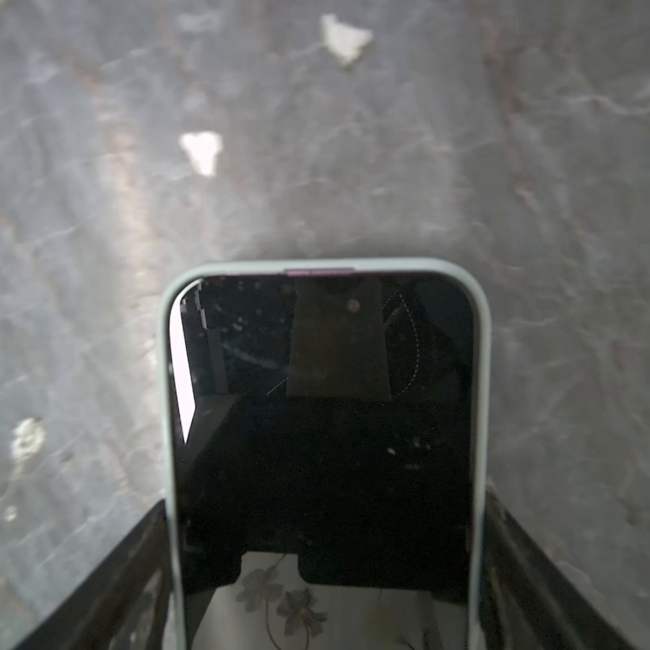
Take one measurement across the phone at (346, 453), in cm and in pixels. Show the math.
Physical size ≈ 7.8 cm
Edges: (164, 453), (485, 453)
Size in pixels = 485 - 164 = 321 px
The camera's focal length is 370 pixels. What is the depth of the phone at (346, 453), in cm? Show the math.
Distance = focal length * physical size / size in pixels = 370 * 7.8 / 321 = 9.0 cm
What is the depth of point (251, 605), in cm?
9.3
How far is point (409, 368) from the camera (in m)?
0.088
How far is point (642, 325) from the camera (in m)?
0.092
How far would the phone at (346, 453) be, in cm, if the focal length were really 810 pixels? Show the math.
Distance = focal length * physical size / size in pixels = 810 * 7.8 / 321 = 19.7 cm
